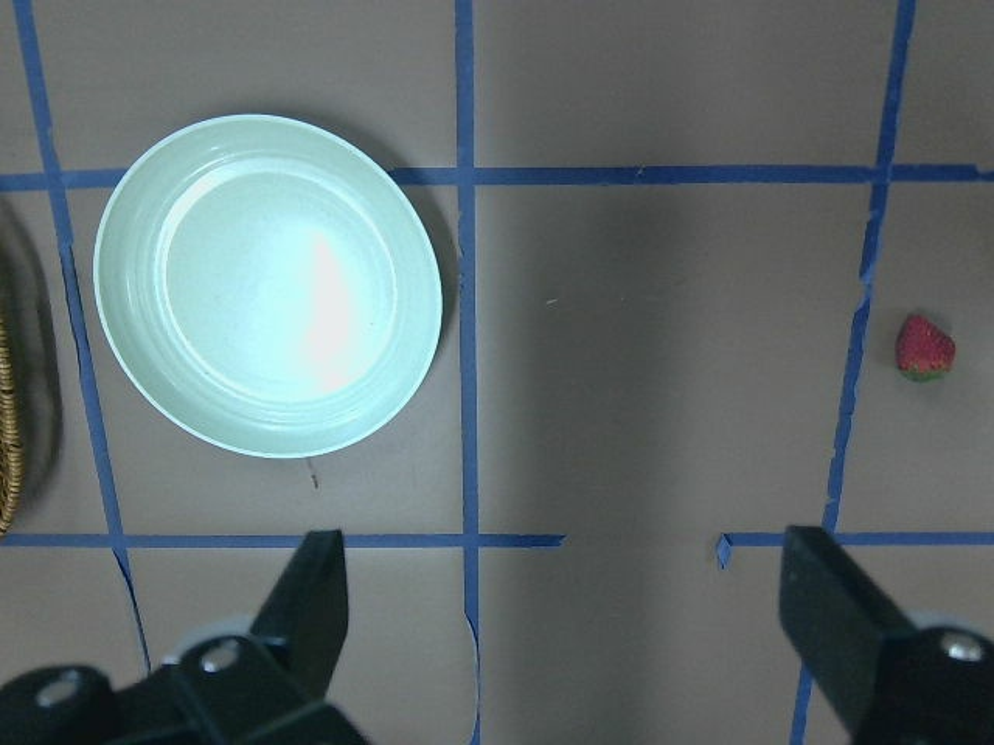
Q1. Before the grasp: does the mint-green plate at pixel (267, 270) fit within a 8.3 centimetres grip aperture?
A1. no

